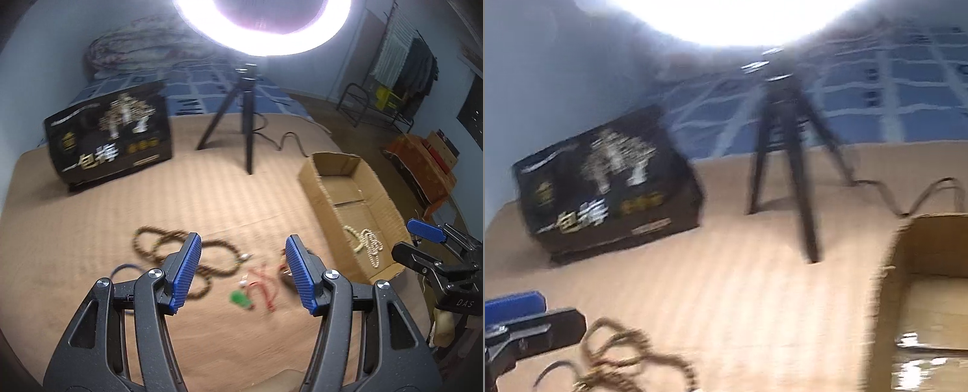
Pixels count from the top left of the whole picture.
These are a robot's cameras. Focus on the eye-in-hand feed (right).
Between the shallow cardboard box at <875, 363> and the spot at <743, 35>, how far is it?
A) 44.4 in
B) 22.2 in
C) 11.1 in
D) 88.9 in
C
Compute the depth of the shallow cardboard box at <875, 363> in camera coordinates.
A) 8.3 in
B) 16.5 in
A
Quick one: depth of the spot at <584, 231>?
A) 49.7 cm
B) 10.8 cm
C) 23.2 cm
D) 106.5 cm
A
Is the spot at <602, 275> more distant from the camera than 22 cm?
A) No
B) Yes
B
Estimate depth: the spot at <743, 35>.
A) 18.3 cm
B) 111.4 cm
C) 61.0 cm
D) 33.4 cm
D
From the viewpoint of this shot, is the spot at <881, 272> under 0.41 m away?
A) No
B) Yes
B
